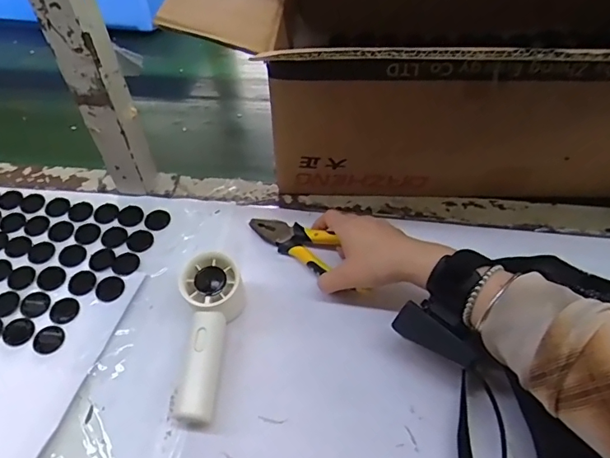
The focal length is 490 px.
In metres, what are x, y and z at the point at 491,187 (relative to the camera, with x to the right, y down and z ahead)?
(0.239, -0.054, 0.652)

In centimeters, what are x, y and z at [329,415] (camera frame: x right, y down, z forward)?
(2.1, 16.2, 43.1)

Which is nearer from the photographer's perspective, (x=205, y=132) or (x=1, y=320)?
(x=1, y=320)

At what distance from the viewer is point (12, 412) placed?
42.9 centimetres

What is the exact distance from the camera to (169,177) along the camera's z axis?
0.606 metres

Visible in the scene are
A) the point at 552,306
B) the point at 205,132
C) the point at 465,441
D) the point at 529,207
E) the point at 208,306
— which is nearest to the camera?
the point at 552,306

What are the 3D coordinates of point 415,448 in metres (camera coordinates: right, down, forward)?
(0.090, 0.179, 0.409)

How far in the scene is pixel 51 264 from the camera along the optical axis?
1.735 feet

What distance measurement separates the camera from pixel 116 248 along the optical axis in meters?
0.541

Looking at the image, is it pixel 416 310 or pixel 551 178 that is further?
pixel 551 178

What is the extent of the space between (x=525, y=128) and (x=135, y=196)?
444 millimetres

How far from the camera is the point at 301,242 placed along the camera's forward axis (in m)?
0.524

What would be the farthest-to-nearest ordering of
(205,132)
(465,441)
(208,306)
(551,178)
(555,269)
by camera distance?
(551,178) → (205,132) → (555,269) → (208,306) → (465,441)

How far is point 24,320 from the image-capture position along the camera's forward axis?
1.592 ft

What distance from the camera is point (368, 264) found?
0.454 metres

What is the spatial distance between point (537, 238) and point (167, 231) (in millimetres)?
406

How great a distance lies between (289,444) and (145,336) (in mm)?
171

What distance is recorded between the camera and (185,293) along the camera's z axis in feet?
1.475

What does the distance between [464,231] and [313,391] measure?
24.5cm

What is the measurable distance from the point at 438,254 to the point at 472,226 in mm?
157

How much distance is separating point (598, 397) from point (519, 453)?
0.378 ft

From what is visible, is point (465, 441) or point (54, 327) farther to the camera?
point (54, 327)

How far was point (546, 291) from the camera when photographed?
358 mm
